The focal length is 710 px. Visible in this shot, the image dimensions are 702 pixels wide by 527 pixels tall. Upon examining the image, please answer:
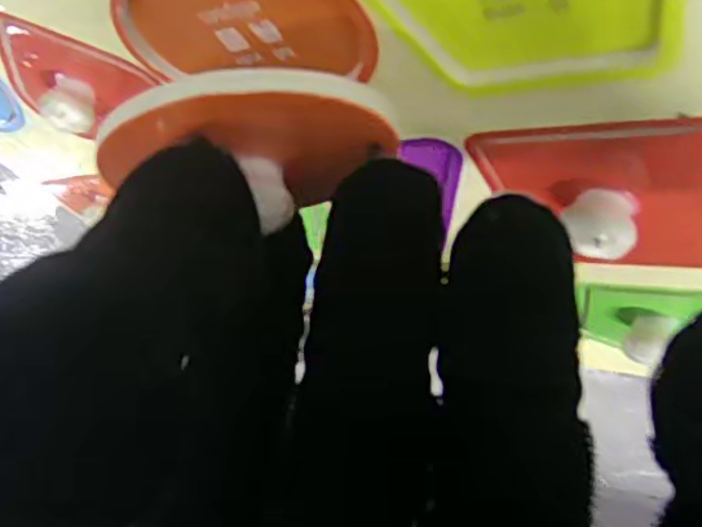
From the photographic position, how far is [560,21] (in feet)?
0.374

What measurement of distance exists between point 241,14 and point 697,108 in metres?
0.080

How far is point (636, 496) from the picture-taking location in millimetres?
402

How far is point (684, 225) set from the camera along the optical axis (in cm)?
15.0

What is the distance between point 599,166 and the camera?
141mm

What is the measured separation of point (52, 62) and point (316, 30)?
7.5cm

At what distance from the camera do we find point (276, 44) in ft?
0.451

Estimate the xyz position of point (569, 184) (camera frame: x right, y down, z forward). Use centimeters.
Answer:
(4.3, -1.6, 14.9)

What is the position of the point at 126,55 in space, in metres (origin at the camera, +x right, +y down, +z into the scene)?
(-0.050, -0.046, 0.154)

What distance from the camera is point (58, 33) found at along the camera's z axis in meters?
0.154

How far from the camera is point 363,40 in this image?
130 mm

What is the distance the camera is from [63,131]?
0.630 ft

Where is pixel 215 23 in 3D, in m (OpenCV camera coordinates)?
(-0.027, -0.046, 0.137)

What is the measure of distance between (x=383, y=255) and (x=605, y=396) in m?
0.188

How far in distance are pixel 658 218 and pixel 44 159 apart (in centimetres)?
17.6

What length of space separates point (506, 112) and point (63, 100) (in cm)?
11.0

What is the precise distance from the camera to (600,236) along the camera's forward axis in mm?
151
